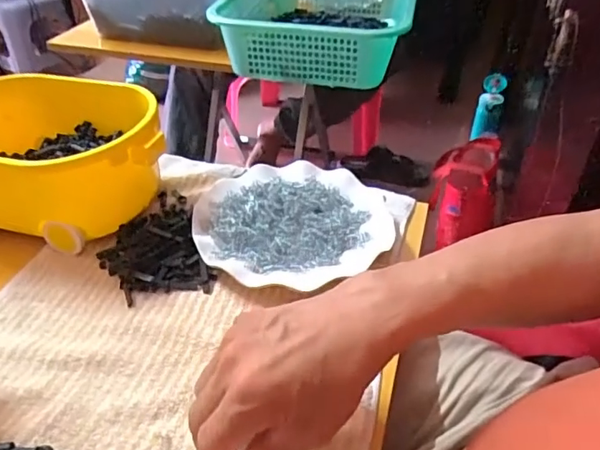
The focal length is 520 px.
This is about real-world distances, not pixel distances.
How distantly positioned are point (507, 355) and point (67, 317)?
376mm

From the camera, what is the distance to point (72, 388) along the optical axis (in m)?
0.377

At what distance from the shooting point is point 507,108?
1.484m

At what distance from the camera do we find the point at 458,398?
0.425 meters

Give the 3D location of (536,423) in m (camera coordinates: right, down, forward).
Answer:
(0.128, 0.108, 0.286)

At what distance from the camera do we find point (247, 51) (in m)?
0.772

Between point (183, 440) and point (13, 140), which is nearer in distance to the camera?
point (183, 440)

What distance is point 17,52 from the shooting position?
1939 mm

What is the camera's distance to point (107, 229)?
491 mm

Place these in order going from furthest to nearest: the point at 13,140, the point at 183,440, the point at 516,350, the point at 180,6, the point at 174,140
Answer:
the point at 174,140, the point at 180,6, the point at 13,140, the point at 516,350, the point at 183,440

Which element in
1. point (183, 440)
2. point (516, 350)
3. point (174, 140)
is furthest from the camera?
point (174, 140)

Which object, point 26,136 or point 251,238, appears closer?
point 251,238

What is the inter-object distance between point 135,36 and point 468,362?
2.639ft

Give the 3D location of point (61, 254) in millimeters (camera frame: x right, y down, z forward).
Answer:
(-223, 27, 485)

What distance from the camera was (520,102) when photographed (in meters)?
1.475

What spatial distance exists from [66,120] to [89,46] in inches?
17.52

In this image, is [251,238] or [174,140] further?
[174,140]

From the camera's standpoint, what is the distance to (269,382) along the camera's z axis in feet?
0.897

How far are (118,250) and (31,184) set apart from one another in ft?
0.308

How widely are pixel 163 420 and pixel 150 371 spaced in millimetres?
44

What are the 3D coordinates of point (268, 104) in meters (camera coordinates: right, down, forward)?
(-0.116, -0.440, 1.912)

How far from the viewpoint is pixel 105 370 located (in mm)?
389

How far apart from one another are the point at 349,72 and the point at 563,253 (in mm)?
500
